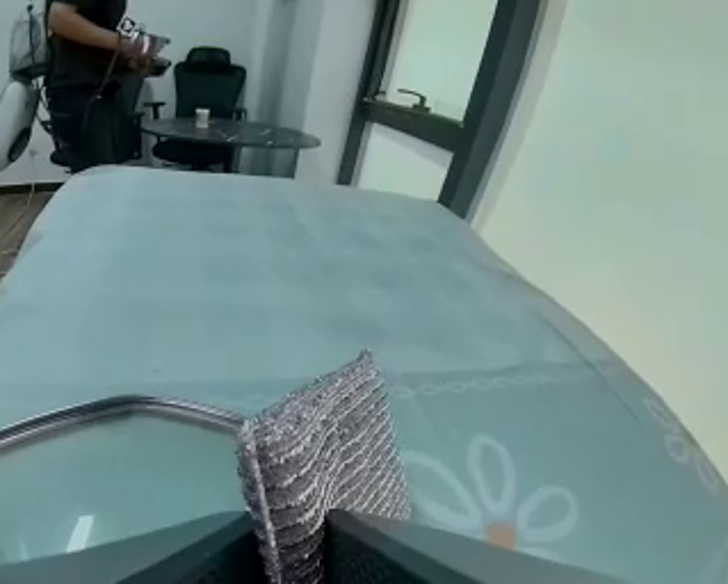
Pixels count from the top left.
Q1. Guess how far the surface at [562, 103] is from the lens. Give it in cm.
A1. 88.2

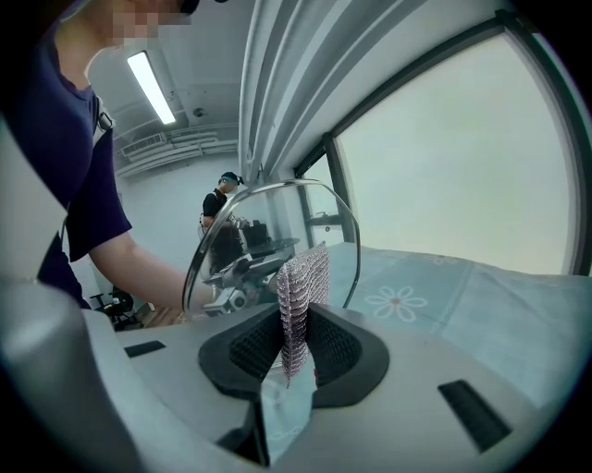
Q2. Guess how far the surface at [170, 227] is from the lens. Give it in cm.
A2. 241.6

